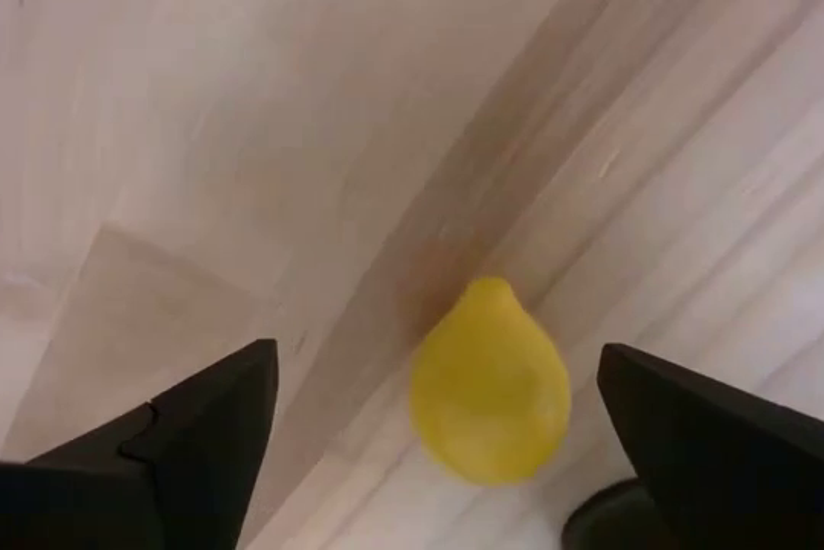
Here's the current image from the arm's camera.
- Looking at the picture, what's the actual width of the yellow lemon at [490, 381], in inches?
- 1.8 inches
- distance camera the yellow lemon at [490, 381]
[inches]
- 5.0 inches
